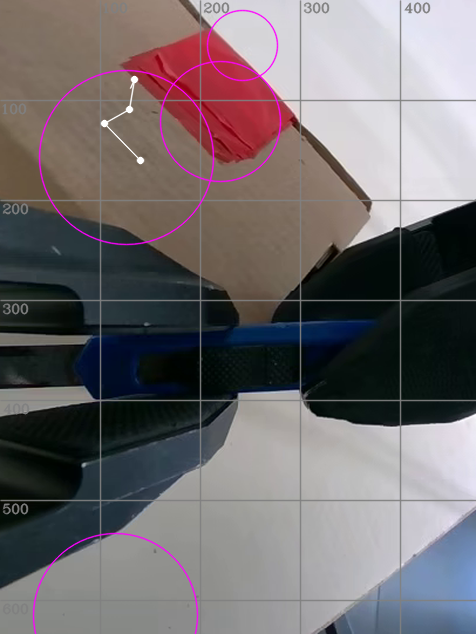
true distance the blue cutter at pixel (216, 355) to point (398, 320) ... 4 cm.
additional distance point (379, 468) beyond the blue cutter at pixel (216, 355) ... 18 cm.
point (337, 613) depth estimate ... 23 cm.
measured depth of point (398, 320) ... 10 cm.
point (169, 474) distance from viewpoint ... 7 cm.
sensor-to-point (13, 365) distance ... 9 cm.
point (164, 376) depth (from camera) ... 9 cm.
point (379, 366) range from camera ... 10 cm.
